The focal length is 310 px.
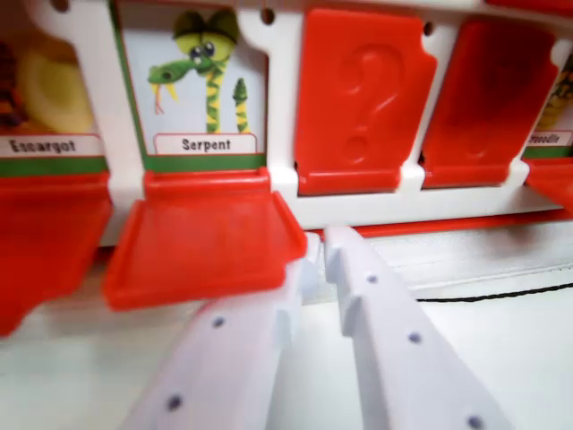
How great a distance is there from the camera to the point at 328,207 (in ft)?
0.25

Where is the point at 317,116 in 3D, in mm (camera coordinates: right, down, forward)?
(6, -18, 64)

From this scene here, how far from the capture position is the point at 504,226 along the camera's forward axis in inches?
3.79

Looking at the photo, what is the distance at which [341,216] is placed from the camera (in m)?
0.08

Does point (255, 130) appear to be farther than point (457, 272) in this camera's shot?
No

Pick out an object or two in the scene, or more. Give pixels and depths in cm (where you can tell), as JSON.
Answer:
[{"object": "Escargot card", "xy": [45, 90], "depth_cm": 5.7}, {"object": "Serpent card", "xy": [205, 84], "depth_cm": 6.1}, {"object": "black cable", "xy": [501, 295]}, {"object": "white game board", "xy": [278, 126], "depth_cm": 6.5}, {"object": "pale tabletop", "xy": [519, 358], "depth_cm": 10.9}]

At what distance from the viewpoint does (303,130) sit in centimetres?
6.4

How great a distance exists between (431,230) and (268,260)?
0.199 feet

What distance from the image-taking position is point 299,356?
0.10m

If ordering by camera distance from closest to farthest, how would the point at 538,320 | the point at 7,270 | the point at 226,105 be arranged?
the point at 7,270, the point at 226,105, the point at 538,320

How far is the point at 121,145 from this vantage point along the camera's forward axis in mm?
60

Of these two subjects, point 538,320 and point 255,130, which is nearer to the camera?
point 255,130

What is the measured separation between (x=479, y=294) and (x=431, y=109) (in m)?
0.07

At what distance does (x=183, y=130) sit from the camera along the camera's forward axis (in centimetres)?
6.5

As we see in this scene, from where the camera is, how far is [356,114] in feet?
0.21

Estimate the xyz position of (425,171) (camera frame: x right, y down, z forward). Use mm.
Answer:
(34, -8, 77)

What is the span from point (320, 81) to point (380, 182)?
0.094 feet

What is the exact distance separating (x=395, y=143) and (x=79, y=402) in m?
0.10
